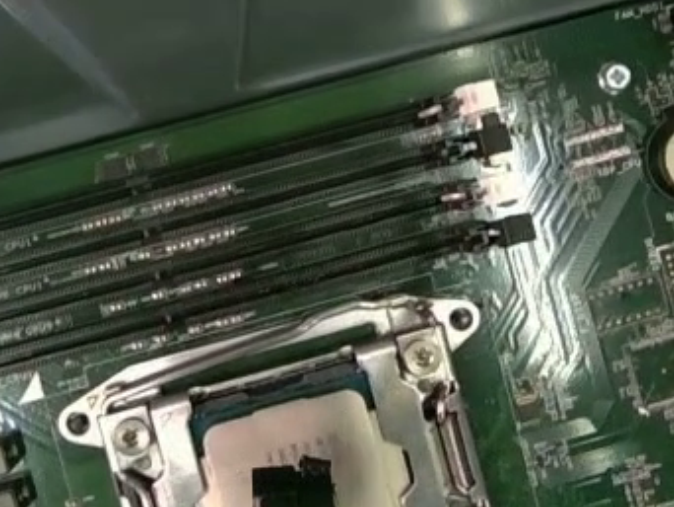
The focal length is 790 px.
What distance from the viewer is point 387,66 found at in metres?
0.186

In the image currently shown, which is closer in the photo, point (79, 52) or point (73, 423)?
point (79, 52)

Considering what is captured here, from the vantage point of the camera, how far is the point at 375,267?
0.620 ft

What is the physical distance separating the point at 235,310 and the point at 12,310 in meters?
0.052

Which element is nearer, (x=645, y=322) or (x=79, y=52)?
(x=79, y=52)

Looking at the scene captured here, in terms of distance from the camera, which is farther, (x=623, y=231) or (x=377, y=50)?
(x=623, y=231)

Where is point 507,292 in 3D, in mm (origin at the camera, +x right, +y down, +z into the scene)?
(41, 9, 196)

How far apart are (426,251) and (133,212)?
0.230 feet

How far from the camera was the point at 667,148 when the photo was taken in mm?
193

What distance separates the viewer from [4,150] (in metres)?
0.170

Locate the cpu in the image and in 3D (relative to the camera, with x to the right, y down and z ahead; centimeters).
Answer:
(247, 452), at (-2.1, 4.5, 18.1)

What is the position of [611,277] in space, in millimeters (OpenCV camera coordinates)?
(66, 5, 199)

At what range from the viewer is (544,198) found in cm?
19.6

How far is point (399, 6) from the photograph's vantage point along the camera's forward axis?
0.439 feet

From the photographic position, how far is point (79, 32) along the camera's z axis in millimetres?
96

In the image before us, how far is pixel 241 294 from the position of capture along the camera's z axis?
18.4 centimetres

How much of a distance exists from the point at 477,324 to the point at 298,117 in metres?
0.066
